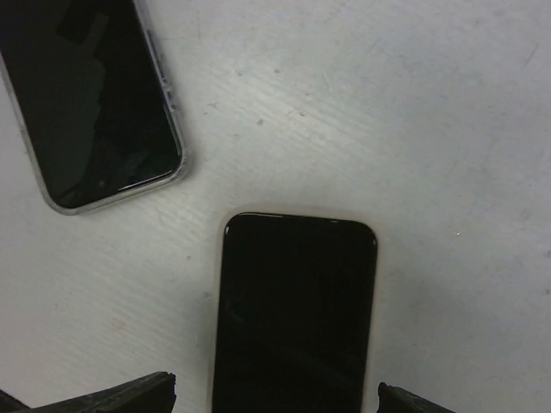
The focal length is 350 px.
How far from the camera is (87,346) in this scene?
0.638 feet

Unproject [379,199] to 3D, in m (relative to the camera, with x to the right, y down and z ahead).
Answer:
(0.050, -0.003, 0.165)

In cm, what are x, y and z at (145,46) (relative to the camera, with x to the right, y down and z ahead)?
(-5.2, -6.3, 13.6)

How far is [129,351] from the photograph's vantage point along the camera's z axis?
193 millimetres

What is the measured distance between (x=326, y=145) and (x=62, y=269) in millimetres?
159

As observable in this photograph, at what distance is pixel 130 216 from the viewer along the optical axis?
7.07 inches

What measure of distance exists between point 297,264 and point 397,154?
2.61 inches

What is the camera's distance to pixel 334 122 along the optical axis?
0.149 metres

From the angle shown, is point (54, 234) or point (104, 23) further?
point (54, 234)

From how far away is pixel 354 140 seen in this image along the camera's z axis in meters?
0.152

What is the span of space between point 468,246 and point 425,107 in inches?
3.04

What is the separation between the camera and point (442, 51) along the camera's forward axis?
132mm

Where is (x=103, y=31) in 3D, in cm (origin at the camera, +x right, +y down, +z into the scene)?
(-6.8, -6.9, 13.3)

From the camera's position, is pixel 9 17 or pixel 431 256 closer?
pixel 9 17

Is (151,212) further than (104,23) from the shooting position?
Yes

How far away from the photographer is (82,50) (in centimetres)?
13.7

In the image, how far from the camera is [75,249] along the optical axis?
0.615ft

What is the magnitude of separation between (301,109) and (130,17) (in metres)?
0.076

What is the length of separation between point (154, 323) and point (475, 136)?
0.605 ft

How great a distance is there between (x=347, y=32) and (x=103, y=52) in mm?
97

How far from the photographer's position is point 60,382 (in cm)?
20.0
